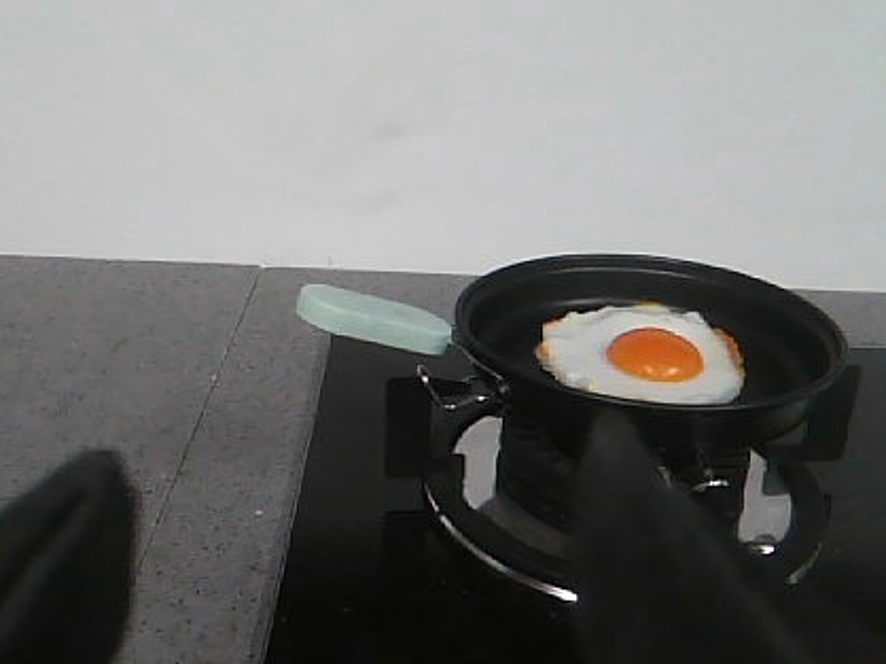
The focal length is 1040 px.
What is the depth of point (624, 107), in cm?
69.2
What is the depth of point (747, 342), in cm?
49.3
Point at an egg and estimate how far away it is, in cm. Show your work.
Pixel: (639, 351)
Edge pixels: (542, 339), (740, 363)
Size in the image = sqrt((740 - 542)^2 + (363 - 339)^2) = 199 px
True size ≈ 8.7 cm
Depth = focal length * true size / size in the image = 1040 * 8.7 / 199 = 45.5 cm
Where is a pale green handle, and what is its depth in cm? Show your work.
Pixel: (346, 312)
Edge pixels: (297, 302), (450, 337)
Size in the image = sqrt((450 - 297)^2 + (337 - 302)^2) = 157 px
True size ≈ 6.3 cm
Depth = focal length * true size / size in the image = 1040 * 6.3 / 157 = 41.7 cm
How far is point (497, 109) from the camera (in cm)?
69.6
